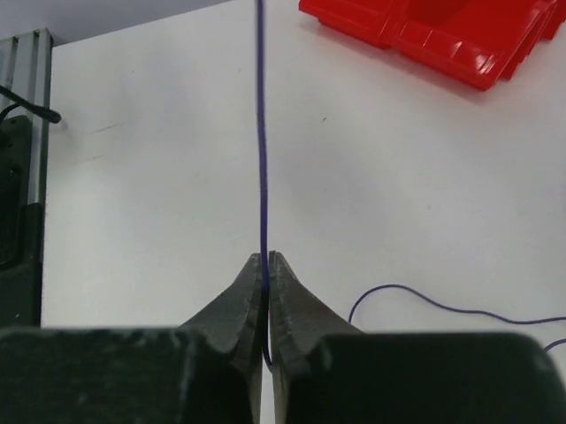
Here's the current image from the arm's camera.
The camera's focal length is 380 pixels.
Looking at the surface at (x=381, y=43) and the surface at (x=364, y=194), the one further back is the surface at (x=381, y=43).
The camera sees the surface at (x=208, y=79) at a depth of forty-three centimetres.
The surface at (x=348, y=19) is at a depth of forty-two centimetres.
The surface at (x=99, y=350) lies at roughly three centimetres from the camera.
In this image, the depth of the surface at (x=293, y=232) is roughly thirty centimetres.
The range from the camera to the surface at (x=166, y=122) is thirty-nine centimetres.
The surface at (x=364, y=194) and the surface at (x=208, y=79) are twenty-three centimetres apart.
